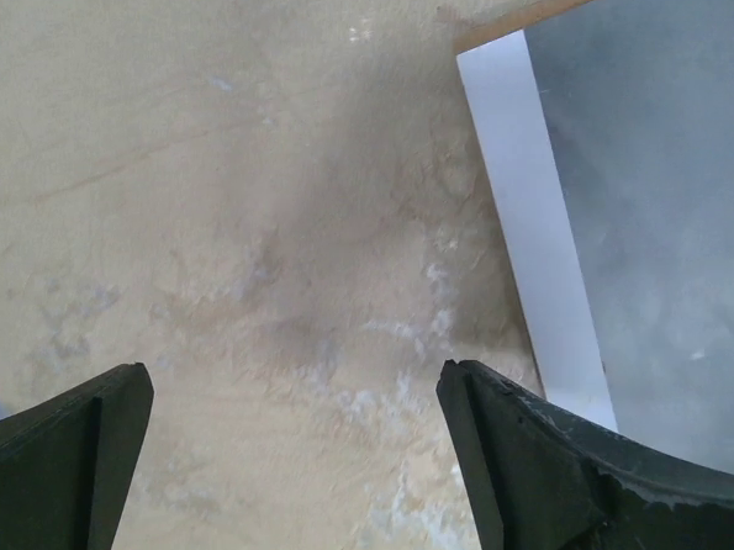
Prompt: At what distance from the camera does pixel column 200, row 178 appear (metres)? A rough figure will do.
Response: The depth is 0.17 metres.

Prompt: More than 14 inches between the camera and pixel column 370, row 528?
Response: No.

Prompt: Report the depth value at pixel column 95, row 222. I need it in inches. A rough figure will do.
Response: I'd say 8 inches.

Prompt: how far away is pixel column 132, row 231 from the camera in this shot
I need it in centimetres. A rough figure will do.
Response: Maybe 19 centimetres.

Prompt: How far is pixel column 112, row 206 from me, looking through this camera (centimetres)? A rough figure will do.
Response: Around 19 centimetres.

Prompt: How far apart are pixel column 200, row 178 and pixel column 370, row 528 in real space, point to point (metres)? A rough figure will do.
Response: Looks like 0.15 metres.

